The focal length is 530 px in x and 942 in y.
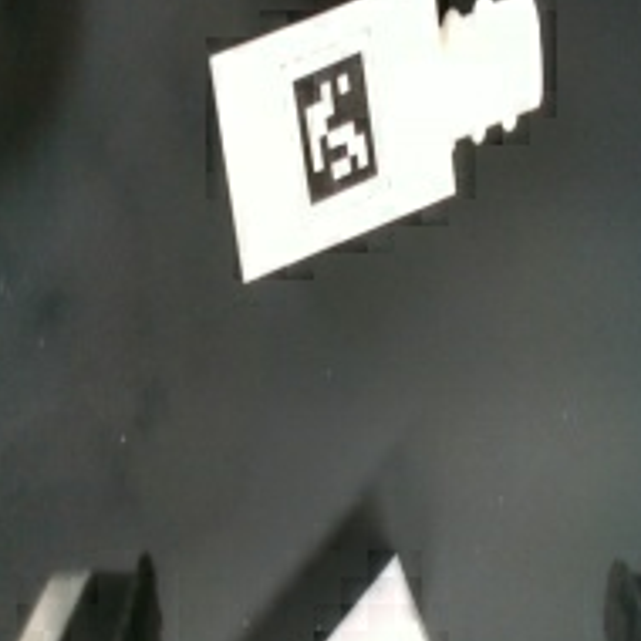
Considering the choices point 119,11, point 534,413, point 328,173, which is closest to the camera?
point 328,173

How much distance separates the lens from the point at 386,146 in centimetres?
15.2

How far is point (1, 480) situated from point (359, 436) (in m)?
0.122

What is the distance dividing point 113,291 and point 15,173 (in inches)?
1.42

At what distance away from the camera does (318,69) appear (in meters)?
0.149

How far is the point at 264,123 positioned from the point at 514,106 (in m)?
0.075

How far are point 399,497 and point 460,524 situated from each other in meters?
0.025

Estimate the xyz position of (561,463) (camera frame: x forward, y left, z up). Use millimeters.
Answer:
(200, -92, -31)

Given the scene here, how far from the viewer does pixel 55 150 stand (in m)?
0.178

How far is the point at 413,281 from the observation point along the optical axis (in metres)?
0.190

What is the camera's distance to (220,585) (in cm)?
19.4

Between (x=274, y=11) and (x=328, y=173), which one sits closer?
(x=328, y=173)

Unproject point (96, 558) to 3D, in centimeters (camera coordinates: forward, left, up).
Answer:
(19.0, 7.8, -4.7)

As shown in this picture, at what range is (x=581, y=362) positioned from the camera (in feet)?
0.648

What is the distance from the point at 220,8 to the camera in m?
0.178

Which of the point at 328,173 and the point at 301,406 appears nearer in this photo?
the point at 328,173

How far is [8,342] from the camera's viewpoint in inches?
7.15

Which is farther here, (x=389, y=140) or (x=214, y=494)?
(x=214, y=494)

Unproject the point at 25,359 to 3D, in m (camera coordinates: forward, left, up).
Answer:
(0.183, 0.098, -0.007)

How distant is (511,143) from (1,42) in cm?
17.0

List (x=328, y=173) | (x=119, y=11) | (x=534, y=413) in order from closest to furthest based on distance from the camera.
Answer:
1. (x=328, y=173)
2. (x=119, y=11)
3. (x=534, y=413)

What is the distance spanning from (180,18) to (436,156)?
0.288ft

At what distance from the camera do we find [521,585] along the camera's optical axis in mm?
203
